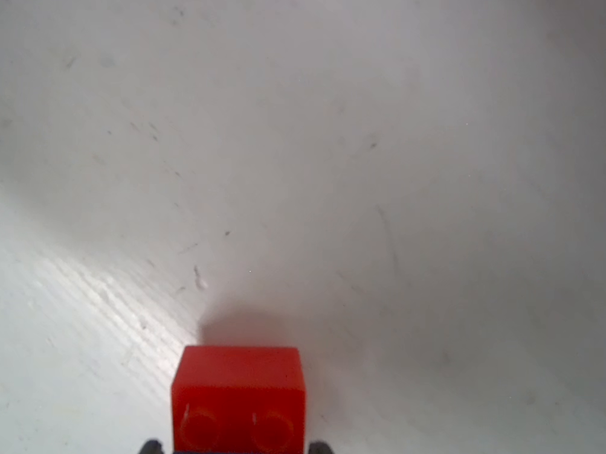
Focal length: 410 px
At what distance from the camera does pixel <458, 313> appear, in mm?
117mm

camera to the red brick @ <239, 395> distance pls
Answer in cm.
8.5cm

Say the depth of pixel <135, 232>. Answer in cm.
10.4cm

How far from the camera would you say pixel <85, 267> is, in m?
0.105m

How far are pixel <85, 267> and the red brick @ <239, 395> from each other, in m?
0.056m

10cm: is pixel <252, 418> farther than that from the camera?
nope

